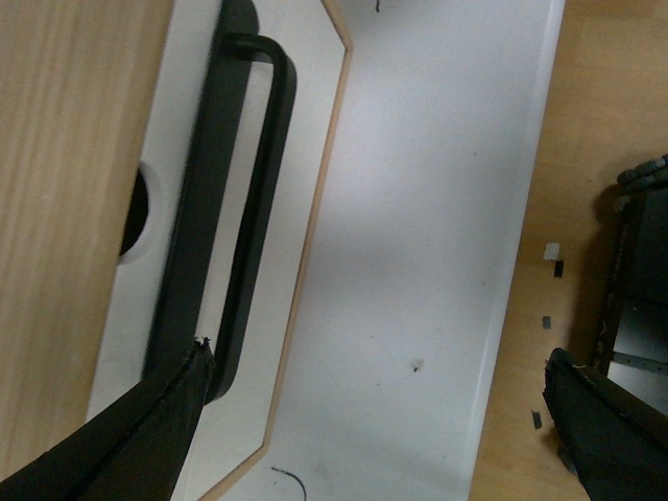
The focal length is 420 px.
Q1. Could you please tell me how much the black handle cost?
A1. Can't tell from the photo.

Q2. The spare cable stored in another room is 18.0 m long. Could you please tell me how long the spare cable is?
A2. 18.0 m

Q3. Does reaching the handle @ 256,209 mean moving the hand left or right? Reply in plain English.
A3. left

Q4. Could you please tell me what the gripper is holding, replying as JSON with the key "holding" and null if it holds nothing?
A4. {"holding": null}

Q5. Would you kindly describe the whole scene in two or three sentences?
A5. The view looks down on a white panel with a black bar-shaped handle and a dark round hole, beside a wooden surface on the left. A plain white surface with a few small marks fills the middle. On the right is a wood-coloured surface with small dark pieces and a dark object at the edge.

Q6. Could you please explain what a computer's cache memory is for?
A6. It keeps frequently used data close to the processor so it can be reached faster.

